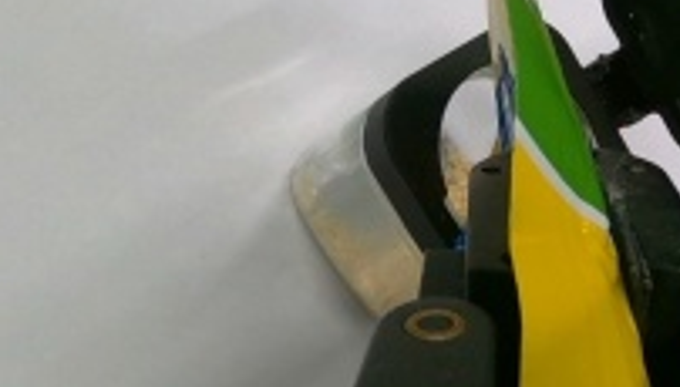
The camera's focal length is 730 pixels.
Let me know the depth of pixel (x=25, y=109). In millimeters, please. 237 millimeters
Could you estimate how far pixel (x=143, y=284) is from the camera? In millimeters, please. 240 millimeters
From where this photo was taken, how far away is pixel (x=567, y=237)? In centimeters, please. 8.5 centimeters
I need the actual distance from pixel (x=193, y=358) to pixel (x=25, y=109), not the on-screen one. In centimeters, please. 8.9 centimeters
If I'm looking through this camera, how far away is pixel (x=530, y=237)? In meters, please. 0.086 meters
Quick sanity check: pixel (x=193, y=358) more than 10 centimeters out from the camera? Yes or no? yes
